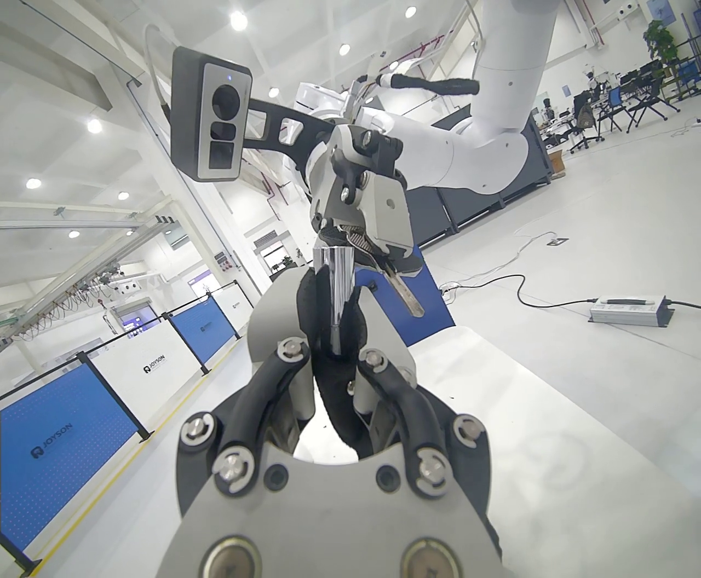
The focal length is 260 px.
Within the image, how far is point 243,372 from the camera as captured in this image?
323.1 cm

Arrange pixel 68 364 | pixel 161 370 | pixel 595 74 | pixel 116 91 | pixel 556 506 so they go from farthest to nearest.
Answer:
pixel 595 74
pixel 116 91
pixel 161 370
pixel 68 364
pixel 556 506

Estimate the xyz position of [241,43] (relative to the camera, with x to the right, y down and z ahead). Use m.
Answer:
(-1.713, -4.547, 4.477)

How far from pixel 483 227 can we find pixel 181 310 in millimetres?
5035

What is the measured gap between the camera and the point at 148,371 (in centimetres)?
327.7

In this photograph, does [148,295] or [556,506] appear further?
[148,295]

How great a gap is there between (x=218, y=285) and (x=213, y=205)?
2.10m

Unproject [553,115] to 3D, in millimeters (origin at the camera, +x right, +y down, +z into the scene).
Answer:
(4642, -3803, 5192)

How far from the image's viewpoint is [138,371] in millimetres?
3145

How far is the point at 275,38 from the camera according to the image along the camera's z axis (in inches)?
184.20

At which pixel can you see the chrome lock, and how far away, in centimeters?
(334, 283), 12.6 centimeters

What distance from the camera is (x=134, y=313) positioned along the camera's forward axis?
21.546ft

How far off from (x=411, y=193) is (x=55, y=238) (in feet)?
23.49

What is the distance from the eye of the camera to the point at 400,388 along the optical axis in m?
0.08

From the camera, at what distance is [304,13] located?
14.654ft

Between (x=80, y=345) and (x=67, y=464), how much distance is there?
4677 millimetres

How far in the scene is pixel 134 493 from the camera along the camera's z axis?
1842 mm

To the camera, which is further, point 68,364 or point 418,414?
point 68,364

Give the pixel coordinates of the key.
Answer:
(404, 293)
